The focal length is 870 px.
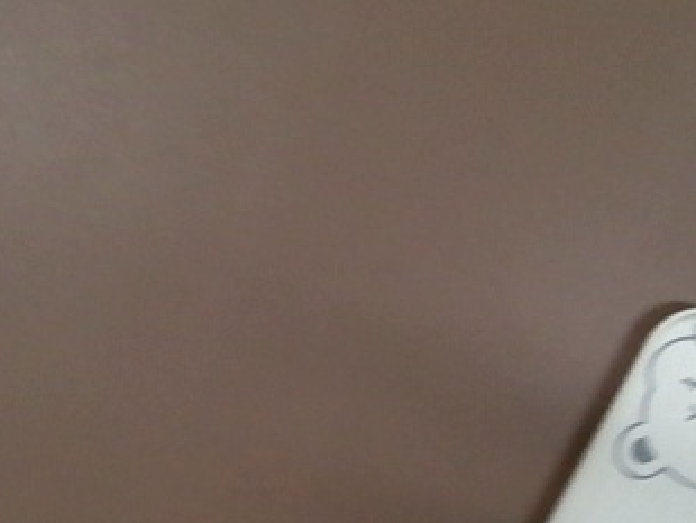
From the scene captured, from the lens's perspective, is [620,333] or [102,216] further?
[620,333]

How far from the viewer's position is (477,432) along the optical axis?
1.688ft

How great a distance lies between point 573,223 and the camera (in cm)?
51.7

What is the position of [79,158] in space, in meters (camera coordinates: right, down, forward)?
(-0.148, -0.056, 0.487)

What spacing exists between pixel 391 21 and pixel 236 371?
0.215 meters

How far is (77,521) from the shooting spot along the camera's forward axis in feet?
1.610

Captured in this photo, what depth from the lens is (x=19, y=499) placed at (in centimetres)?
48.7

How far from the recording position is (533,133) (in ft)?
1.685

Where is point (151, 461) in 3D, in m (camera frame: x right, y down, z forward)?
(-0.114, 0.116, 0.495)

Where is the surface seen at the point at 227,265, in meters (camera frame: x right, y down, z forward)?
(-0.068, 0.003, 0.497)

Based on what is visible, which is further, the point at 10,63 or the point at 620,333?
the point at 620,333

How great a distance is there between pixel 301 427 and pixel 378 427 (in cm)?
4.5

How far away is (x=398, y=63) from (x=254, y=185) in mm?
105

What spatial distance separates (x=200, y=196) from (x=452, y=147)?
14.6cm

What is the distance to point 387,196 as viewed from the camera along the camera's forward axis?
1.659 ft

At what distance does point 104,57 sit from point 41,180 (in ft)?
0.248

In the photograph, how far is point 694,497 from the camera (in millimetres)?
526

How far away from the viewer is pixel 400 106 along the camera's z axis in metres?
0.505

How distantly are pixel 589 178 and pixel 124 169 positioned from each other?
26.6 cm

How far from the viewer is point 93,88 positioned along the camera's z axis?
19.18 inches
